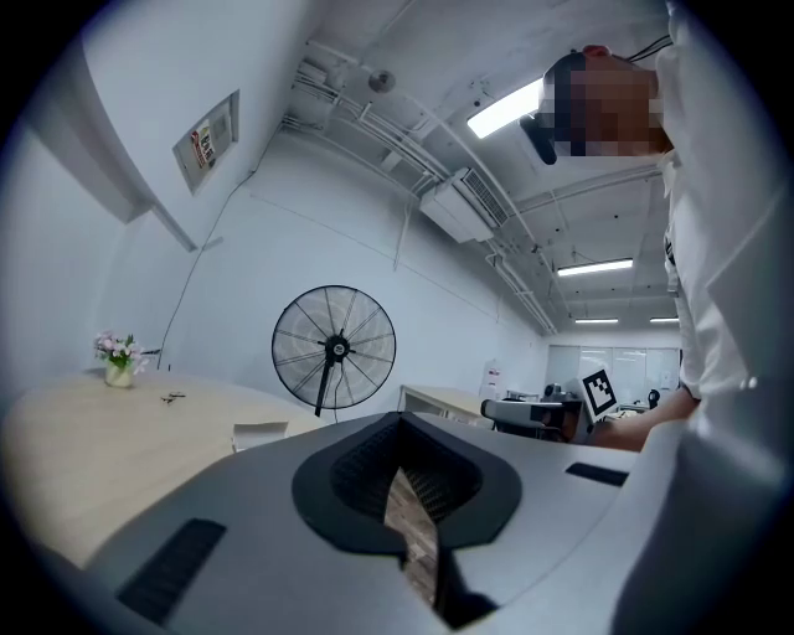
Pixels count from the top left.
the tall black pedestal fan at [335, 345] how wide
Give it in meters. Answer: 0.799
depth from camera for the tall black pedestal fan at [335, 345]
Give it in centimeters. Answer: 116.8
